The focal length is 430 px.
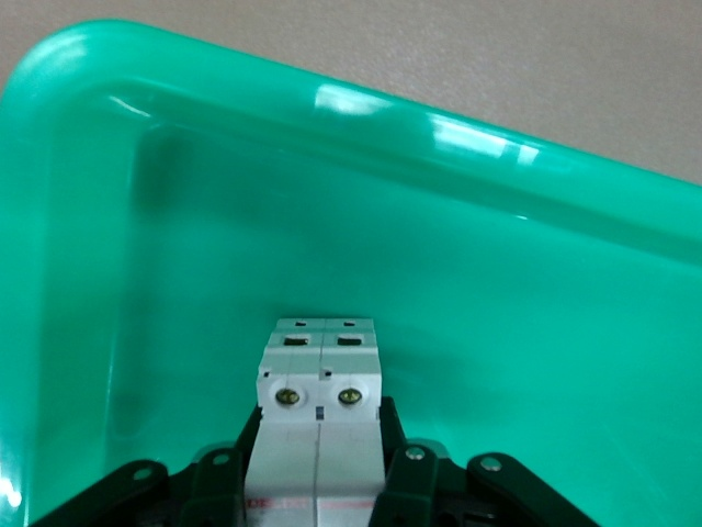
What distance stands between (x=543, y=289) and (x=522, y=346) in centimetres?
2.4

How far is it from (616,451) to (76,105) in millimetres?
234

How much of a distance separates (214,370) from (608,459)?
16.9 cm

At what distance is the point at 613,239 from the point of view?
14.5 cm

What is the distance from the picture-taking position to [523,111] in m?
0.137

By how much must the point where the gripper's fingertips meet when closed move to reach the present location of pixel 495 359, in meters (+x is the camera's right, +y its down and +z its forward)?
(0.066, -0.023, 0.001)

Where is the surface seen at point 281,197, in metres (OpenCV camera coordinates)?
(-0.025, -0.023, 0.145)

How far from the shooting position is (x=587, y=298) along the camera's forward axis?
0.156 m

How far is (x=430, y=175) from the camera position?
132 millimetres

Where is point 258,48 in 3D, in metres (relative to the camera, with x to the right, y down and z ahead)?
(-0.030, -0.067, 0.131)

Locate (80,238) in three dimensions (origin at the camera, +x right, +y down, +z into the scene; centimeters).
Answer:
(-8.9, -0.9, 13.7)

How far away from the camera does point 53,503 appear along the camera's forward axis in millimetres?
167

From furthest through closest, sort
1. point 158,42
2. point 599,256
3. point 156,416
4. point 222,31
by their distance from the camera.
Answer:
point 156,416
point 599,256
point 222,31
point 158,42

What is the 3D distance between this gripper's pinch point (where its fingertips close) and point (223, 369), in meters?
0.044

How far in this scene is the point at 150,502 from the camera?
0.338 ft

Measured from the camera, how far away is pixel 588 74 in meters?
0.134

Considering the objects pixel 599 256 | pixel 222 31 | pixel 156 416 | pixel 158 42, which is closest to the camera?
pixel 158 42

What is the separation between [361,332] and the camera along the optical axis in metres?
0.149

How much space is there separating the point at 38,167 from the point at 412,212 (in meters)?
0.113

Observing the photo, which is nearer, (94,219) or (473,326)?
(94,219)

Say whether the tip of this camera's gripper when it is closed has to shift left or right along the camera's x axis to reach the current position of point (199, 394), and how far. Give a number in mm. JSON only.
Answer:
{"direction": "left", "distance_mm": 51}

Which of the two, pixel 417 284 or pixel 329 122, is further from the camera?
pixel 417 284

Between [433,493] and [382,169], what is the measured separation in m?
0.094

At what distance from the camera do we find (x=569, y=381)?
167mm

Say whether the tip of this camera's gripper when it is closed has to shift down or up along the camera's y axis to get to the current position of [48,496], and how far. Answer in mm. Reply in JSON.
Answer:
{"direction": "down", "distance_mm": 30}

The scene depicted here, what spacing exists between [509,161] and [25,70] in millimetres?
130

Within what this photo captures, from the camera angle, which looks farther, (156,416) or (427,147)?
(156,416)
